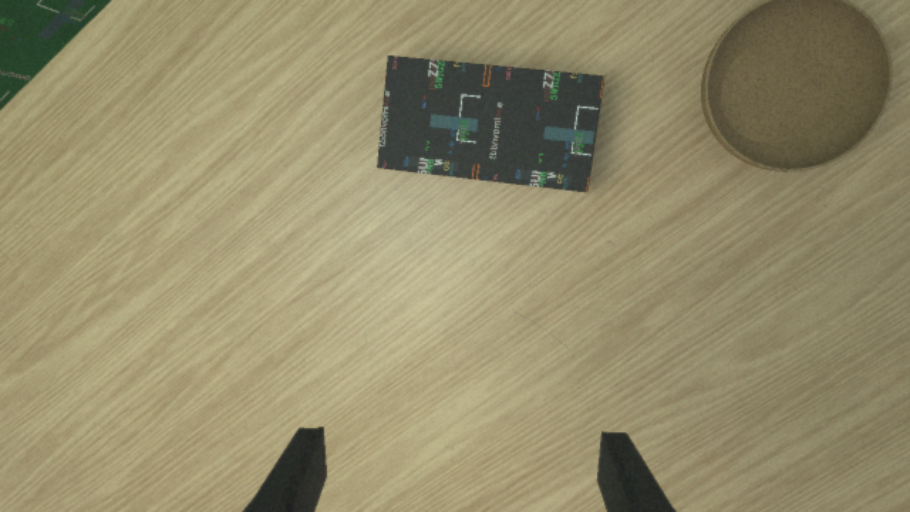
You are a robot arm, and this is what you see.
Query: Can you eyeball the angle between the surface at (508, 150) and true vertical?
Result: Around 90°
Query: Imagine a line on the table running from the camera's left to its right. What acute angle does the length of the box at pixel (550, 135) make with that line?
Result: Around 7°
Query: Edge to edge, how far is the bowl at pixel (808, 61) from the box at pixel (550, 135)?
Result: Around 53 millimetres
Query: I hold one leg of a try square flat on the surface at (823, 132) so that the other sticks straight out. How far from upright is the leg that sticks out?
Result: Around 42°
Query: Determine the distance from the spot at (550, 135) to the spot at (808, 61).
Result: Around 156 millimetres
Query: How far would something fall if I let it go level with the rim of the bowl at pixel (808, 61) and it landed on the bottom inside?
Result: Around 29 millimetres
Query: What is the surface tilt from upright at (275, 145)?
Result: Around 90°
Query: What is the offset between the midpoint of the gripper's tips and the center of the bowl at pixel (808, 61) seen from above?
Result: Around 202 millimetres
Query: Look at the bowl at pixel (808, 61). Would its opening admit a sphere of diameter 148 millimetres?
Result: No
